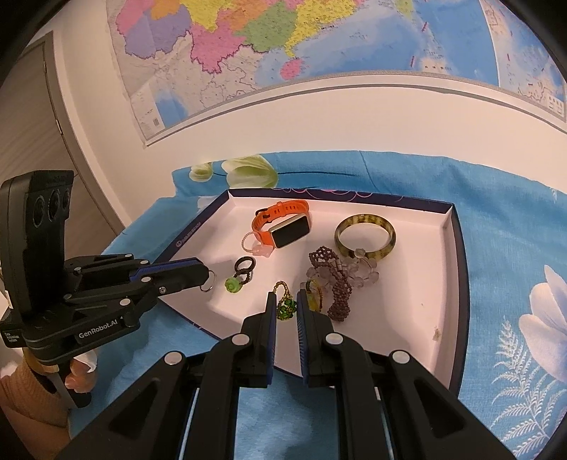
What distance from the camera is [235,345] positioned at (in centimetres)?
7.5

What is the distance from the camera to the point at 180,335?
177 millimetres

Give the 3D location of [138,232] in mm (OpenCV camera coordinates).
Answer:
(-297, -25, 370)

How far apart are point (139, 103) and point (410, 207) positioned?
0.646 meters

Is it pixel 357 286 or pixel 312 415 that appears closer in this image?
pixel 312 415

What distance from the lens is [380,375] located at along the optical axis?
2.49 inches

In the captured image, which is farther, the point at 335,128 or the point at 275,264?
the point at 335,128

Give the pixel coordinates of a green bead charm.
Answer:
[285,308]

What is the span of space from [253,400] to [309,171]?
29.1 cm

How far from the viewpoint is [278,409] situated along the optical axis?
115 mm

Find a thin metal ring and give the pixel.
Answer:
(207, 281)

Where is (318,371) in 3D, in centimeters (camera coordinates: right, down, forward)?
(1.2, 4.5, 6.7)

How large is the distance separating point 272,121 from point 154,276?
285mm

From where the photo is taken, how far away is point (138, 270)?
135mm

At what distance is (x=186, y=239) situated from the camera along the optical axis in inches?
10.21

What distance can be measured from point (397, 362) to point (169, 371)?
8.0 cm

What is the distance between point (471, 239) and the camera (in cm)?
16.3

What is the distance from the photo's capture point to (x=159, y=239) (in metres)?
0.322

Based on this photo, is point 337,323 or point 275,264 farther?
point 275,264
